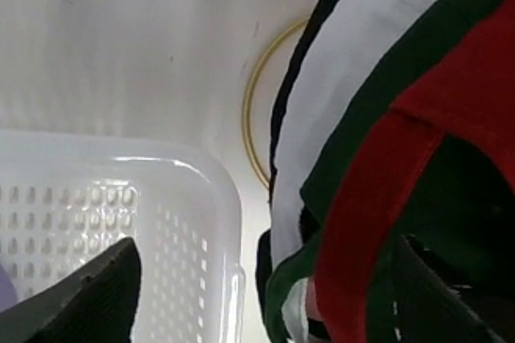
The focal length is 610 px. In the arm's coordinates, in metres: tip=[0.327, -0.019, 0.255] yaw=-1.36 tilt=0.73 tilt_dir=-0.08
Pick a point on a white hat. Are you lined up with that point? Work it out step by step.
White hat: pixel (368, 46)
Going straight down, the gripper lands at: (191, 152)
Offset right in the image ≈ 0.052 m
Offset up in the image ≈ 0.047 m
Image right, in the arm's axes = (cos(yaw), sin(yaw)) = (cos(-1.36), sin(-1.36)) = (0.209, -0.978)
Image up, in the arm's axes = (-sin(yaw), cos(yaw)) = (0.978, 0.209)
Move = offset right * image right + offset up * image up = 0.052 * (0.209, -0.978) + 0.047 * (0.978, 0.209) = (0.057, -0.041) m
New position = tip + move = (0.327, -0.019) + (0.057, -0.041) = (0.384, -0.060) m
Distance to move = sqrt(0.057^2 + (-0.041)^2) = 0.070 m
Lined up (within 0.02 m)? 0.070 >= 0.02, so no
